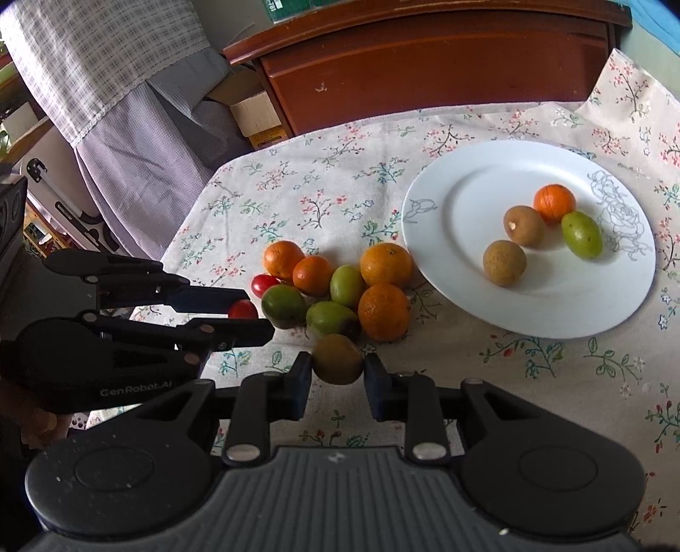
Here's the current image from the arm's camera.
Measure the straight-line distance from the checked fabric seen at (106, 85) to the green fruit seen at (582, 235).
26.6 in.
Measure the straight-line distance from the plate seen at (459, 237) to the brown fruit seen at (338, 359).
5.2 in.
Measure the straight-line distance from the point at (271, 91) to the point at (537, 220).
13.7 in.
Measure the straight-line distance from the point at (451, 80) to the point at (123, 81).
20.7 in.
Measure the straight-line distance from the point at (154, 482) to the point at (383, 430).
5.3 in.
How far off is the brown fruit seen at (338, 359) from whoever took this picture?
5.5 in.
